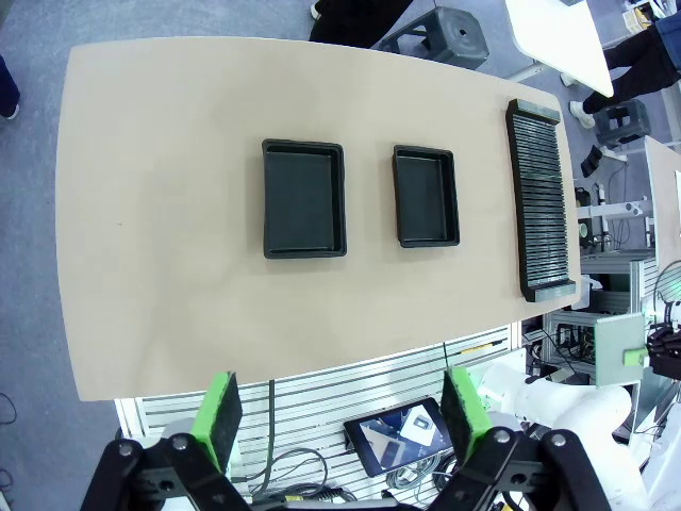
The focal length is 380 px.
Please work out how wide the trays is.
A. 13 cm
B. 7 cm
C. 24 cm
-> A.
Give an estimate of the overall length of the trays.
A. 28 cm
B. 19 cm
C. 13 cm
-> B.
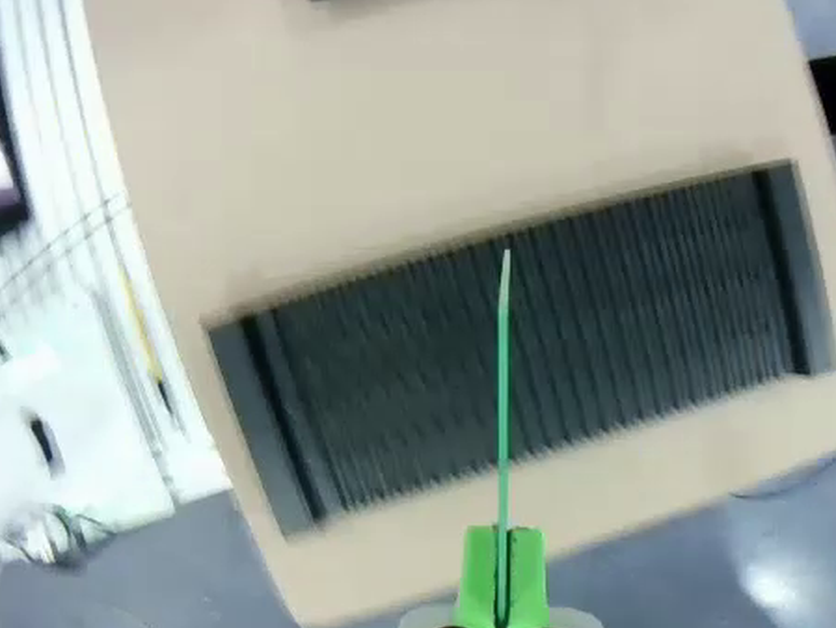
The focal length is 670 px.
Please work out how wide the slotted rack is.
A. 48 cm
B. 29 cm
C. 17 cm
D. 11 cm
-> C.
